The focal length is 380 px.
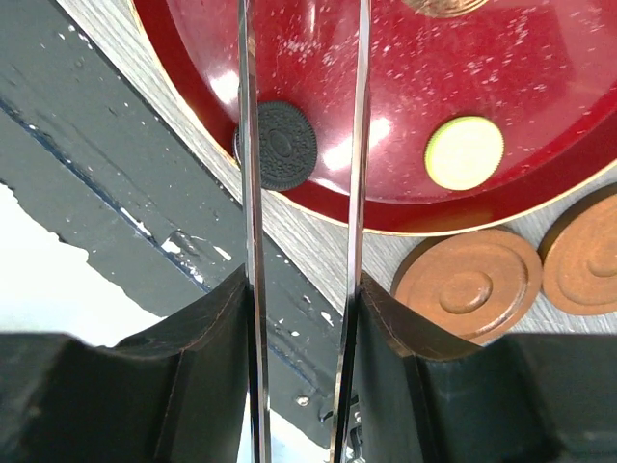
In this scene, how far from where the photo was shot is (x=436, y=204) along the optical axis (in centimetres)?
24.1

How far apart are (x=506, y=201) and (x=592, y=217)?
2.80 inches

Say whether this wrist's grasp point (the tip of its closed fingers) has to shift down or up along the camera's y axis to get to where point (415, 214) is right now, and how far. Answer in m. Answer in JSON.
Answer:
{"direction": "up", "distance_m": 0.028}

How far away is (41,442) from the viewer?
0.029 meters

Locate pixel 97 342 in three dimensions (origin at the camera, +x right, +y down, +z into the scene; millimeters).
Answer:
(-157, 83, 277)

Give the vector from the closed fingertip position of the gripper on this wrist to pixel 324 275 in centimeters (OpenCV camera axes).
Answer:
(1.3, 1.3, 11.8)

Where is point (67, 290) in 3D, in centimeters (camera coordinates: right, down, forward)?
(-16.4, 4.0, 25.3)

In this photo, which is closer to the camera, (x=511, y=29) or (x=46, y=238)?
(x=511, y=29)

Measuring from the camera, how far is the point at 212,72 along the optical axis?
19.4 cm

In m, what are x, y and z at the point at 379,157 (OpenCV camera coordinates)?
(0.041, -0.044, 0.225)

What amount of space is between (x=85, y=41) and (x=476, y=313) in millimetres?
302

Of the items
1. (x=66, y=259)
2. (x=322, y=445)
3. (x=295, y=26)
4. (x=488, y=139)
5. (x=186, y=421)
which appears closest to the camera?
(x=186, y=421)

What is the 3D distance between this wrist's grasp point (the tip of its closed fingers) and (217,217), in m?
0.109

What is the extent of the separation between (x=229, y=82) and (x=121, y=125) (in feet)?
0.217

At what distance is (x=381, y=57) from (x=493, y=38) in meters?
0.060

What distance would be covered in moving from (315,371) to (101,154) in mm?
226

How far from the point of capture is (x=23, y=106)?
198mm

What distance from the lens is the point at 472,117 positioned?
0.213m

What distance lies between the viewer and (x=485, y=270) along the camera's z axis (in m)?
0.267

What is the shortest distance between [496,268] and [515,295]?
0.031m

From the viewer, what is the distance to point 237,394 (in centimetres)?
8.3

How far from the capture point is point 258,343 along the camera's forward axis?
0.380ft

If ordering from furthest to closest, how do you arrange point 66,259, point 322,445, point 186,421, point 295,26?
point 322,445 → point 66,259 → point 295,26 → point 186,421

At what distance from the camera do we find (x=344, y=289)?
4.59 inches

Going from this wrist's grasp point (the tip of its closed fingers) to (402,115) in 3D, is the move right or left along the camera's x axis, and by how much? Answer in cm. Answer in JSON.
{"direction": "right", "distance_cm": 5.5}

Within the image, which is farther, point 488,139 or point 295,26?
point 488,139

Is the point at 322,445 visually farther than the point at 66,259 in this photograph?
Yes
